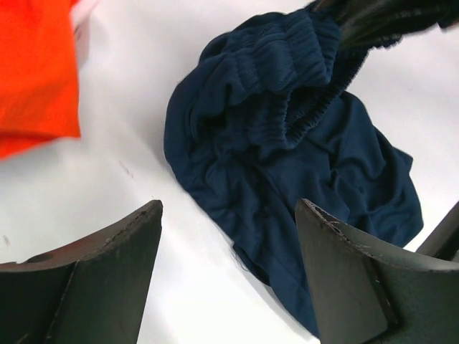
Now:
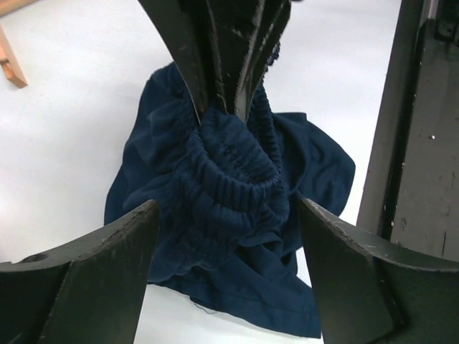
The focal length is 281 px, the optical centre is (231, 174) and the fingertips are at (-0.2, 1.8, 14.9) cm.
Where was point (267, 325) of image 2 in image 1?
[292, 309]
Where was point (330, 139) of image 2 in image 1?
[416, 197]
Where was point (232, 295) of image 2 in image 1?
[280, 263]
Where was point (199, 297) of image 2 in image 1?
[246, 248]
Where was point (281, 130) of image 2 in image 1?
[387, 157]
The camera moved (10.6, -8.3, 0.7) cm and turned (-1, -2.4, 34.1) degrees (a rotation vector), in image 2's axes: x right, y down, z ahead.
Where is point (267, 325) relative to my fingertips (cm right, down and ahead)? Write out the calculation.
Match in image 1: (292, 309)
Lens distortion: small
With the camera's turn undone = (292, 309) rotated by (1, 2.4, -34.1) degrees = (368, 244)
Shift in x = 368 - 267 = 101 px
Pixels from centre = 368 - 231 = 137 px
Depth = (focal length · move right - pixels from centre · move ahead) / shift = (281 · 10.6 - 137 · 0.7) / 101 = (2978.6 - 95.9) / 101 = 2882.7 / 101 = 28.5 cm
Right of the camera ≈ 3.7 cm
Down from the camera ≈ 15.5 cm
From the fingertips = (right, down, depth) - fingertips = (3.7, 15.5, 28.5) - (-0.2, 1.8, 14.9) = (3.9, 13.7, 13.6) cm
Between the fingers? no
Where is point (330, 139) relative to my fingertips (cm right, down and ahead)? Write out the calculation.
Match in image 1: (416, 197)
Lens distortion: small
With the camera's turn undone = (416, 197) rotated by (1, 2.4, -34.1) degrees = (412, 79)
Shift in x = 412 - 330 = 82 px
Pixels from centre = 412 - 231 = 181 px
Depth = (focal length · move right - pixels from centre · move ahead) / shift = (281 · 10.6 - 181 · 0.7) / 82 = (2978.6 - 126.7) / 82 = 2851.9 / 82 = 34.8 cm
Right of the camera = (x - centre x) · depth / focal length = (330 - 231) · 34.8 / 281 = 12.3 cm
Down from the camera = (y - centre y) · depth / focal length = (139 - 174) · 34.8 / 281 = -4.3 cm
From the fingertips = (right, down, depth) - fingertips = (12.3, -4.3, 34.8) - (-0.2, 1.8, 14.9) = (12.5, -6.1, 19.9) cm
Between the fingers? no
